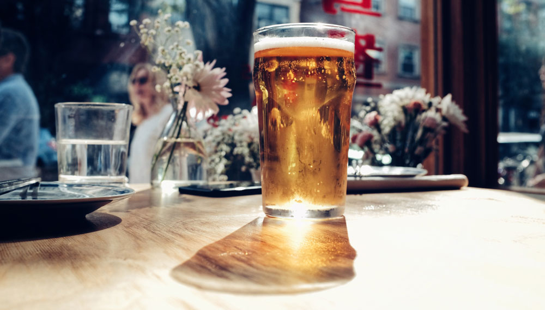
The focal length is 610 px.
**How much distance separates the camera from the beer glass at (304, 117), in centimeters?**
Approx. 53.7 cm

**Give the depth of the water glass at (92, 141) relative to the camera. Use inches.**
Approx. 28.9 in

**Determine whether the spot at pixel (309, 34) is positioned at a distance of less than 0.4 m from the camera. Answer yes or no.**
No

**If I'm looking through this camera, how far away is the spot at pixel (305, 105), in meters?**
Approx. 0.539 m

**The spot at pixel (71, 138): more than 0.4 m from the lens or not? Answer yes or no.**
Yes

